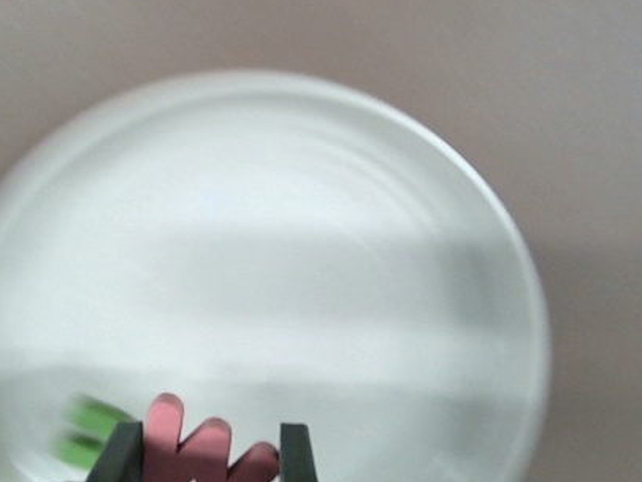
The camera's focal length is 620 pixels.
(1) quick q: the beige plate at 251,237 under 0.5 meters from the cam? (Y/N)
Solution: Y
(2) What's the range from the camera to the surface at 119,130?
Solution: 0.185 meters
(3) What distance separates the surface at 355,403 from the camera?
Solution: 0.230 meters
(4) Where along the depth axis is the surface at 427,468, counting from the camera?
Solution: 0.234 meters
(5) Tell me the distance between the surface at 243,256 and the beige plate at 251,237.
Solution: 0.007 meters
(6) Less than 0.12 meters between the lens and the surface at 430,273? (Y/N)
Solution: N
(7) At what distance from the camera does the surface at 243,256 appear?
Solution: 0.212 meters
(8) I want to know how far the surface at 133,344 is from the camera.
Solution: 0.211 meters
